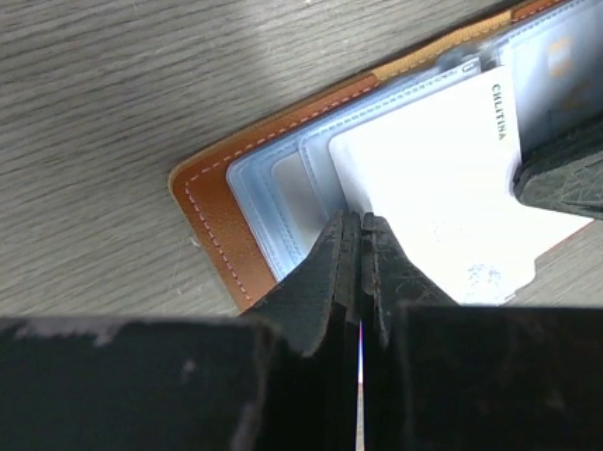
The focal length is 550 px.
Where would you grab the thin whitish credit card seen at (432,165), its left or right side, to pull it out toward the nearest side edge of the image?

right

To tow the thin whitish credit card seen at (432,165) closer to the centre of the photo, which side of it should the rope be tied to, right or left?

left

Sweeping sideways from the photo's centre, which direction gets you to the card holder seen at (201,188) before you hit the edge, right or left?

left

